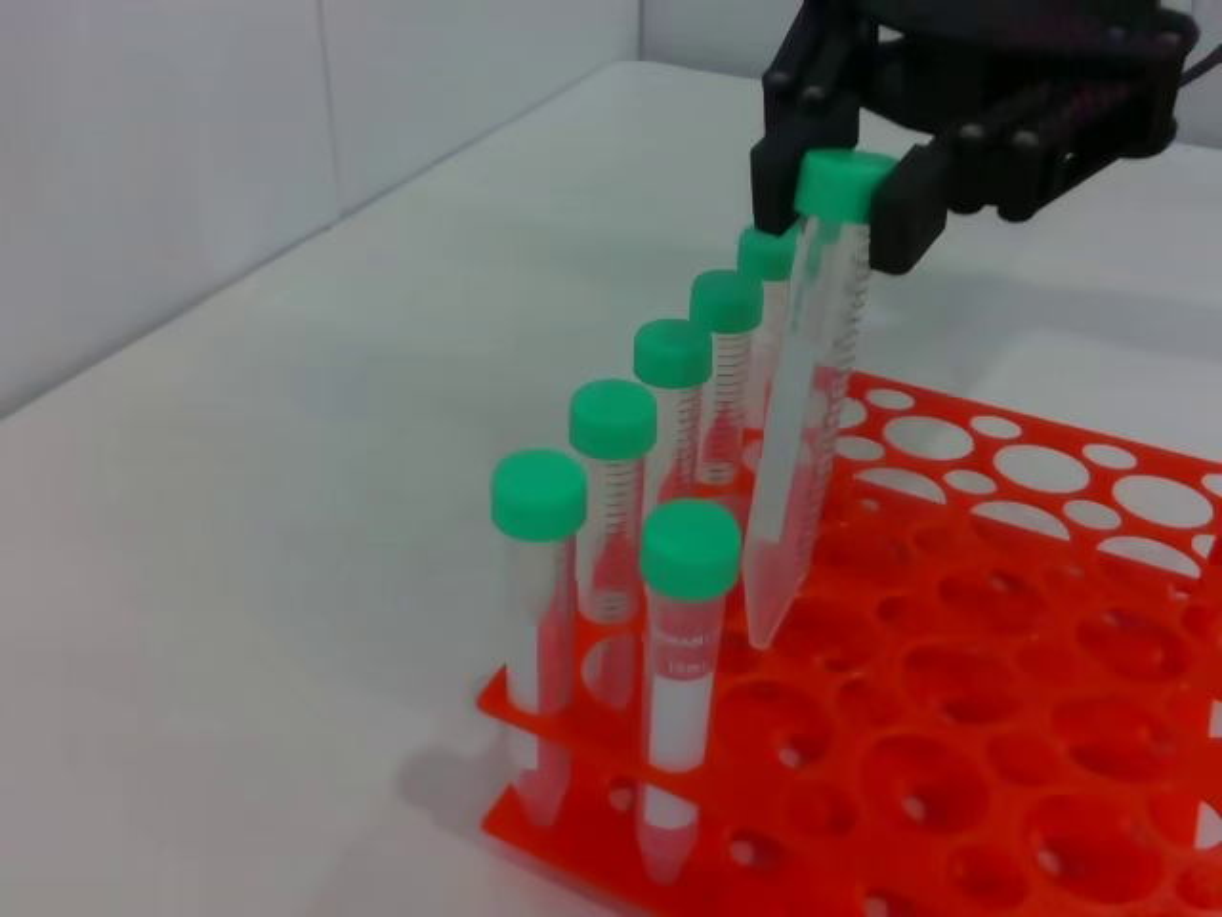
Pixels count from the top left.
From the image, the width of the cap seen at <690, 539> is estimated at 0.8 inches.
The z-distance from the camera to the cap seen at <690, 539> is 9.1 inches.
